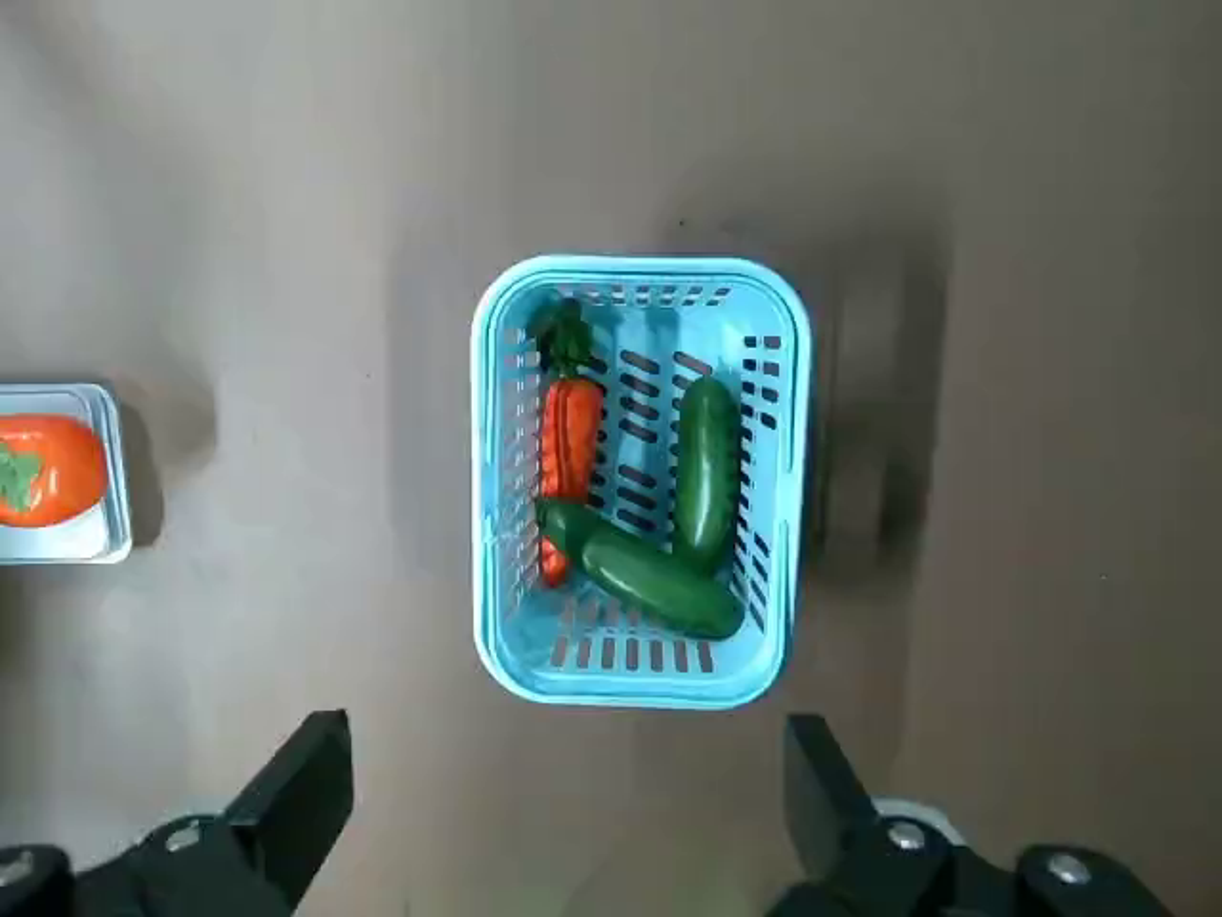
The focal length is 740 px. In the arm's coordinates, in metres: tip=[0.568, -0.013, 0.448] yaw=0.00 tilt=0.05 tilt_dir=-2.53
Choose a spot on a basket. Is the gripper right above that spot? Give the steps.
Basket: at (642, 480)
Spot straight below the gripper: (628, 449)
Gap right in the picture ≈ 0.012 m
Gap up in the picture ≈ -0.025 m
Picture right, in the arm's axes = (cos(yaw), sin(yaw)) = (cos(0.00), sin(0.00)) = (1.000, 0.000)
Picture up, in the arm's axes = (-sin(yaw), cos(yaw)) = (0.000, 1.000)
Move = gap right * picture right + gap up * picture up = 0.012 * (1.000, 0.000) + (-0.025) * (0.000, 1.000) = (0.012, -0.025) m
Target = tip + move = (0.568, -0.013) + (0.012, -0.025) = (0.580, -0.038) m
Distance to move = sqrt(0.012^2 + (-0.025)^2) = 0.028 m
Lined up (within 0.02 m)? 0.028 >= 0.02, so no
